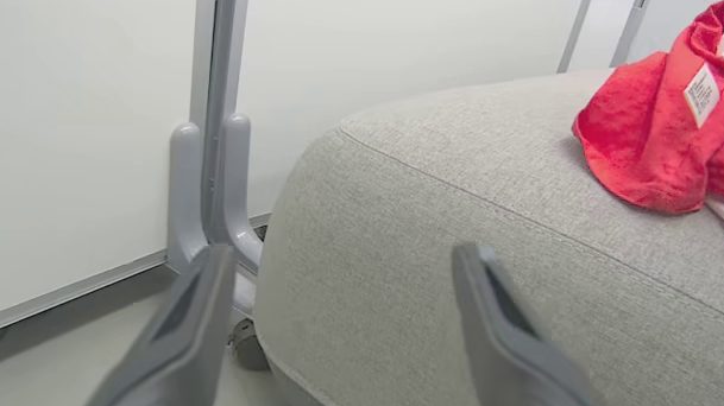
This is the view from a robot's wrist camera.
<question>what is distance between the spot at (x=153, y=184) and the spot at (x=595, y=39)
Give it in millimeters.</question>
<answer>roughly 1152 millimeters</answer>
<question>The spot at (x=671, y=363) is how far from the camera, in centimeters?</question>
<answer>roughly 30.0 centimeters</answer>
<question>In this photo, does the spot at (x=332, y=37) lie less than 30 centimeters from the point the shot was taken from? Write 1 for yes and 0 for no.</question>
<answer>0</answer>
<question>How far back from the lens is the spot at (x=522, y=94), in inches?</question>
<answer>roughly 21.2 inches</answer>
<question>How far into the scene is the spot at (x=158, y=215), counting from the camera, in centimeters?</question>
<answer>roughly 68.0 centimeters</answer>
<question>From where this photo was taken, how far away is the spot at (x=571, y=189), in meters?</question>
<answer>roughly 0.374 meters</answer>
